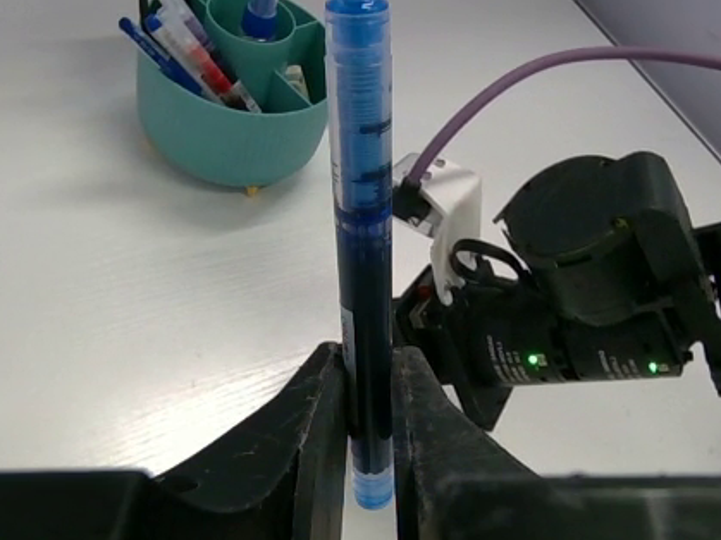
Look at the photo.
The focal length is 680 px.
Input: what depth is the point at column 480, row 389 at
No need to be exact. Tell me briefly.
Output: The camera is 36 centimetres from the point at column 480, row 389.
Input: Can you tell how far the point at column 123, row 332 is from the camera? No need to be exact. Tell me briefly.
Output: 44 centimetres or so.
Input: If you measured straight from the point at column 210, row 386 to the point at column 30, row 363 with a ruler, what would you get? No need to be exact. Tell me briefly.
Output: It comes to 11 centimetres.
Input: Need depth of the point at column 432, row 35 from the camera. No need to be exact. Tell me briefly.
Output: 74 centimetres, roughly.
